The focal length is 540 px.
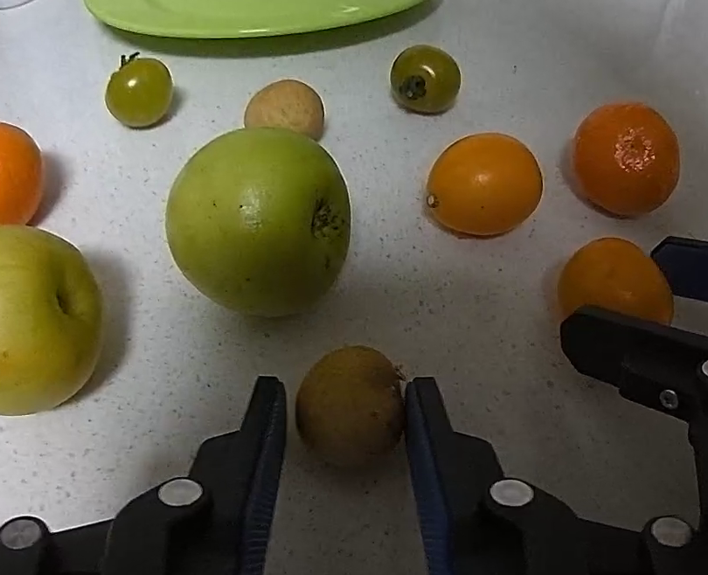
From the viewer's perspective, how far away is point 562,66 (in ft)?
0.808

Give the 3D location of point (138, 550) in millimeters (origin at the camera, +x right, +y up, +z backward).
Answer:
(-30, -37, -64)

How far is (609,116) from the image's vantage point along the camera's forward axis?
0.164 meters

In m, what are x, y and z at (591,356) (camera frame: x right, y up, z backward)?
(0.060, -0.018, -0.125)

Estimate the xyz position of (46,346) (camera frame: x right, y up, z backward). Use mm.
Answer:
(-69, -14, -107)

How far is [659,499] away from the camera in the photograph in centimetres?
12.2

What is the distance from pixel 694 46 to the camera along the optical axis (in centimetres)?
28.8

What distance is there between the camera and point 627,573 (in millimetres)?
64

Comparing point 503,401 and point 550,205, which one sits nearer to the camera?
point 503,401

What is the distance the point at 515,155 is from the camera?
157 mm

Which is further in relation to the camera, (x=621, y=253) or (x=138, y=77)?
(x=138, y=77)

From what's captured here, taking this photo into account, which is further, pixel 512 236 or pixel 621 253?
pixel 512 236

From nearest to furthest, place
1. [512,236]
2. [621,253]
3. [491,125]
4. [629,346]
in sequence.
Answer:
1. [629,346]
2. [621,253]
3. [512,236]
4. [491,125]

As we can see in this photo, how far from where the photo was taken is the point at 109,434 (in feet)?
0.420

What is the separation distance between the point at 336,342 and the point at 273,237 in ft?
0.133

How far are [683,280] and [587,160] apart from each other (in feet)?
0.173

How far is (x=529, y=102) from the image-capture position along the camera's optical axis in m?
0.223

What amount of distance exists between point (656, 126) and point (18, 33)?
34.9cm

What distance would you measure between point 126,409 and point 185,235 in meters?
0.051

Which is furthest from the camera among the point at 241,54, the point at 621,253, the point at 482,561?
the point at 241,54

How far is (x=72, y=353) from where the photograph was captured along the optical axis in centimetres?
11.5

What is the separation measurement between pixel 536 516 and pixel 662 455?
84 millimetres

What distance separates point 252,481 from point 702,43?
1.291ft
